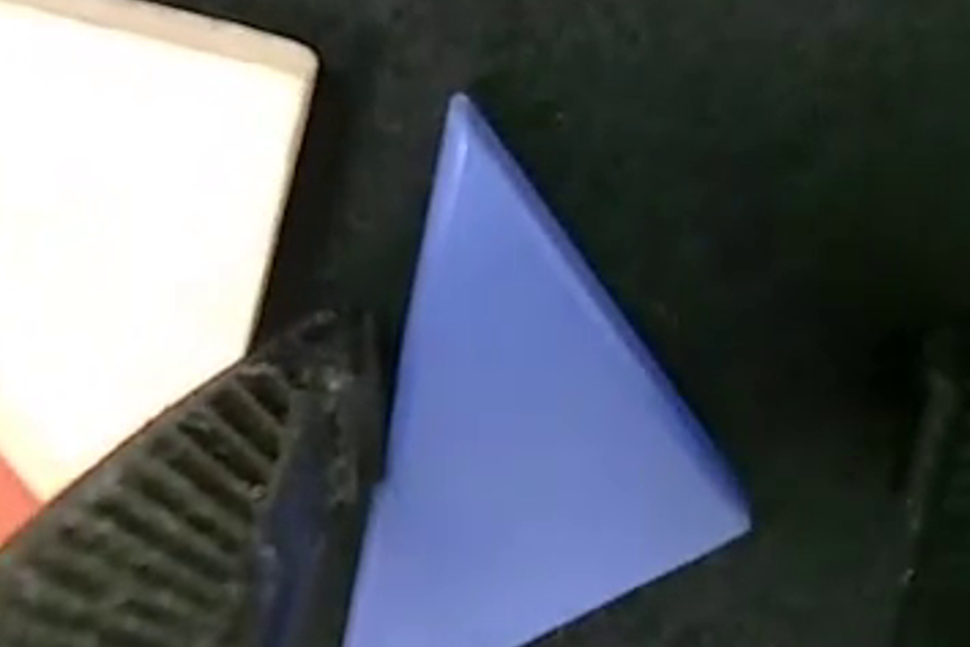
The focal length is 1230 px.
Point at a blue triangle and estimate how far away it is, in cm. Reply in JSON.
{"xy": [553, 473], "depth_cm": 11.3}
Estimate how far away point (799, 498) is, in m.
0.120
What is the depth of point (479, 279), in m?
0.106
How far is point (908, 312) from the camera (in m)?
0.112
